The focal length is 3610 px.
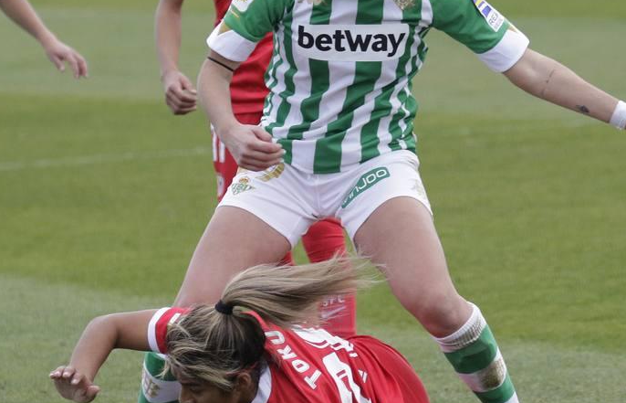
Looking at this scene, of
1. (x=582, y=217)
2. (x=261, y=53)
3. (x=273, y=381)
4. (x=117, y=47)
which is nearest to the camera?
(x=273, y=381)

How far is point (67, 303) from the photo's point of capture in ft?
53.7

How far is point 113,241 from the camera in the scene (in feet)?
62.8

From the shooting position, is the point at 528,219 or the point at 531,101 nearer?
the point at 528,219

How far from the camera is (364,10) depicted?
10.2 metres

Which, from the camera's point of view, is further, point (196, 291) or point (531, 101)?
point (531, 101)

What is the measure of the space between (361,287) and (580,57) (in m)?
23.9

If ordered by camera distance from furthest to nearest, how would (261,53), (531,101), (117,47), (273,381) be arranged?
(117,47)
(531,101)
(261,53)
(273,381)

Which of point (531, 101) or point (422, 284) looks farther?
point (531, 101)

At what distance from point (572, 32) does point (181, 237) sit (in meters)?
18.6

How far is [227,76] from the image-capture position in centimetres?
1041

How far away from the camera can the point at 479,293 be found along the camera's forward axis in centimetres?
1591

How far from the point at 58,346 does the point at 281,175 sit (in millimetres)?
4444

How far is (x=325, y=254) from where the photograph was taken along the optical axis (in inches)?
458

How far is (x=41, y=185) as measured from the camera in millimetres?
23106

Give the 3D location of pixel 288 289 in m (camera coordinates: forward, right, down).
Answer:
(9.45, -0.06, 0.23)

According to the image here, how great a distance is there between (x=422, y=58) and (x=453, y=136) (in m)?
14.6

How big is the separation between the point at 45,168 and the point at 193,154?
1.11 metres

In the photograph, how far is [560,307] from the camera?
49.6 ft

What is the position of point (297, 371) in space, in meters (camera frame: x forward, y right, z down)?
(9.60, -0.04, 0.45)

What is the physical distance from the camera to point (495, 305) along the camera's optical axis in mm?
15389

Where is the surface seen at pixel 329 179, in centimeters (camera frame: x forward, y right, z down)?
(1033, 5, -6)

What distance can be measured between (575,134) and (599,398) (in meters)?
12.3
